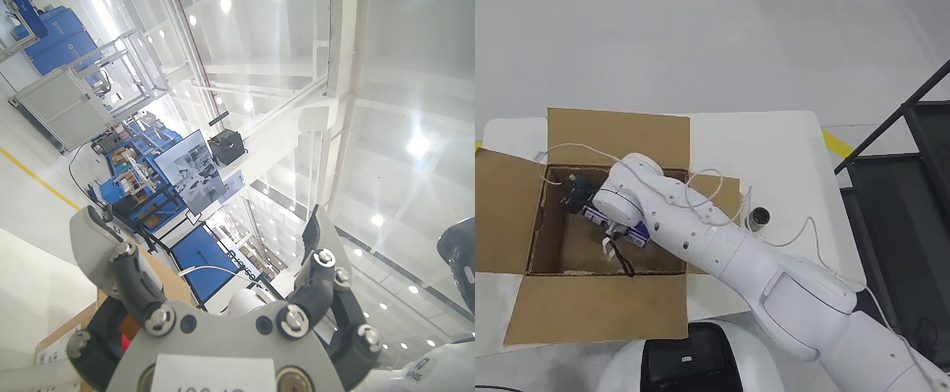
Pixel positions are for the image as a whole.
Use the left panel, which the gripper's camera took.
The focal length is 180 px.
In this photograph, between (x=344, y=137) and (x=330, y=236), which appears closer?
(x=330, y=236)

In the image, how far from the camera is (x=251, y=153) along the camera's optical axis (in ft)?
9.29

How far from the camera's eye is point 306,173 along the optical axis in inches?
182.81

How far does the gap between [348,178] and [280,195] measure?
1.99 meters

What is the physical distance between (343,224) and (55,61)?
287.35 inches

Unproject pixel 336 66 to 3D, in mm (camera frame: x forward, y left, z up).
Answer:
(2361, -1519, 1858)

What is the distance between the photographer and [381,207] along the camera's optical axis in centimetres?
392.6

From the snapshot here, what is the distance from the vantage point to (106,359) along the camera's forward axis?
2.52 inches

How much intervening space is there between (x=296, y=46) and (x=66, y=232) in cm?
432.9

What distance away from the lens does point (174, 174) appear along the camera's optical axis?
6.752 ft

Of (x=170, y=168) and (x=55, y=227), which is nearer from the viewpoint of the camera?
(x=55, y=227)

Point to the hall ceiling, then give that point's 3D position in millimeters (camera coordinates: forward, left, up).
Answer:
[371,92], at (2690, -2317, 1710)

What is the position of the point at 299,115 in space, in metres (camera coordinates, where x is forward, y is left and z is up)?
(2.869, -1.189, 1.367)

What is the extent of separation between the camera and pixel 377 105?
265.2cm

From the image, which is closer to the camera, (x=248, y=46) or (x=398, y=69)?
(x=398, y=69)

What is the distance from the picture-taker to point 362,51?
234.3cm

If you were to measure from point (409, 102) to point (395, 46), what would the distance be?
781 millimetres

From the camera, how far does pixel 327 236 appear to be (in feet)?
0.31
